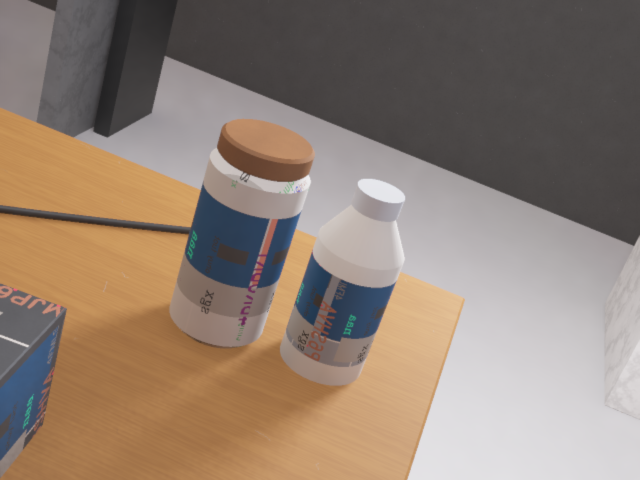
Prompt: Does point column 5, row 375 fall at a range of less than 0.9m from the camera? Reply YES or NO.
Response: YES

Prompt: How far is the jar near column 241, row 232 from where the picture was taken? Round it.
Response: Maybe 0.55m.

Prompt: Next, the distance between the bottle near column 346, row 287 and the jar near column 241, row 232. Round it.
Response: 0.07m

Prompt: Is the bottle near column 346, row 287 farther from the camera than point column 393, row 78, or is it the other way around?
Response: That would be point column 393, row 78.

